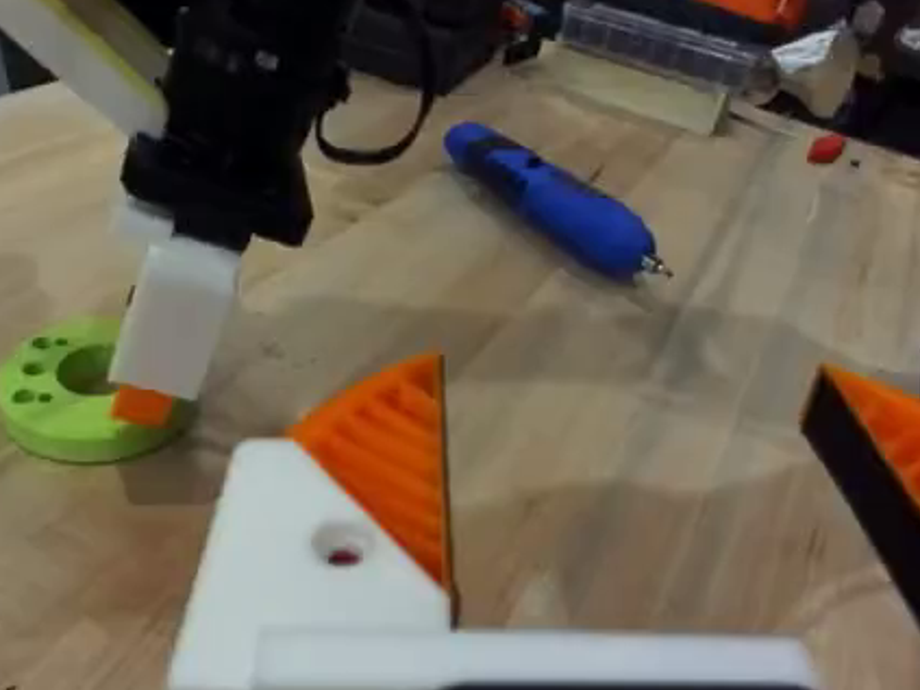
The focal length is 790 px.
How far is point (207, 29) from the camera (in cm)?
26.9
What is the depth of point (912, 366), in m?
0.526
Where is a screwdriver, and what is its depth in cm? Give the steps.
Pixel: (597, 229)
Edges: (542, 229), (575, 180)
Size in pixels = sqrt((575 - 542)^2 + (229 - 180)^2) = 59 px
Real size ≈ 4.1 cm
Distance = focal length * real size / size in pixels = 790 * 4.1 / 59 = 54.9 cm
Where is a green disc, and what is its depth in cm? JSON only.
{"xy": [55, 392], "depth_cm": 35.7}
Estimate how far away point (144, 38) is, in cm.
30.7
